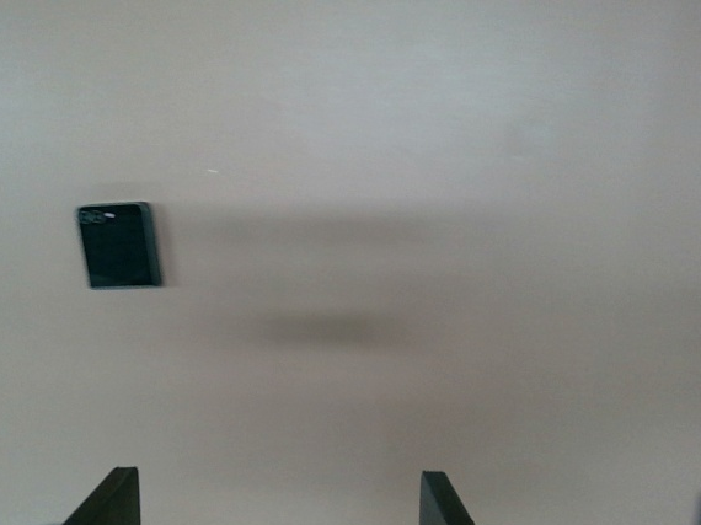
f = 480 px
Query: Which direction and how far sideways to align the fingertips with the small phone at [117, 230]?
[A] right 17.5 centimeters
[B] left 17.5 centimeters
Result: [B] left 17.5 centimeters
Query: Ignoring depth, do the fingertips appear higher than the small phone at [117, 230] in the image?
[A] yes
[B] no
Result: [B] no
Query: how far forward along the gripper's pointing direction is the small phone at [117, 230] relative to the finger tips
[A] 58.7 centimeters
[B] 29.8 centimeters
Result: [B] 29.8 centimeters
